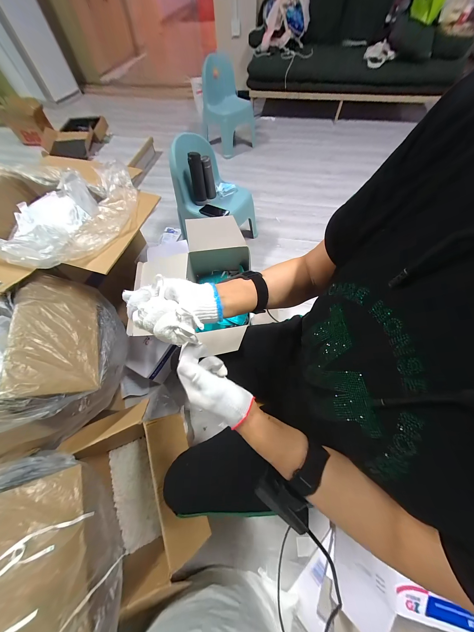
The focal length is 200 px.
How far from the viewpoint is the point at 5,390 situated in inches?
18.31

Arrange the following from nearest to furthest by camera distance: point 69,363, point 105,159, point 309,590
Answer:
1. point 69,363
2. point 309,590
3. point 105,159

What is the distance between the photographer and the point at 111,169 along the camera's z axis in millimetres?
854

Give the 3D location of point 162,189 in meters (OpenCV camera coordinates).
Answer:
(-0.677, -1.156, 1.828)

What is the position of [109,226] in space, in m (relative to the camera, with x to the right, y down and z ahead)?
(-0.433, -0.304, 0.681)

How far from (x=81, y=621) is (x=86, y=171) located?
1.557 metres

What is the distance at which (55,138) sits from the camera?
69.61 inches

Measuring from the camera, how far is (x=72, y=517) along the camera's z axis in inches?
17.62

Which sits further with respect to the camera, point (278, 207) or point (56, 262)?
point (278, 207)

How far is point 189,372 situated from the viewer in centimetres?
27.5

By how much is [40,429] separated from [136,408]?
230 mm

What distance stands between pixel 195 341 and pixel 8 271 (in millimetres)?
683

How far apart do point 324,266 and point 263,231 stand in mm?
1330

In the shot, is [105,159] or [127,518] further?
[105,159]

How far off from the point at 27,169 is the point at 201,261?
2.925 feet

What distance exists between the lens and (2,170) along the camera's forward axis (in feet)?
2.830

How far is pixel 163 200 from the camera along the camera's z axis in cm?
174.5

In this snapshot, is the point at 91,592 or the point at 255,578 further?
the point at 255,578

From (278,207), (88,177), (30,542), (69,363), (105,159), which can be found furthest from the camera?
(105,159)

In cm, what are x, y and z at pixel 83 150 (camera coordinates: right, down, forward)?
(-144.6, -155.8, 188.7)

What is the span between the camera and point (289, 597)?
2.118ft

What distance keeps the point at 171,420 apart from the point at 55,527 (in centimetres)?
30.5

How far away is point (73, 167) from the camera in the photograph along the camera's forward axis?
102.5 centimetres
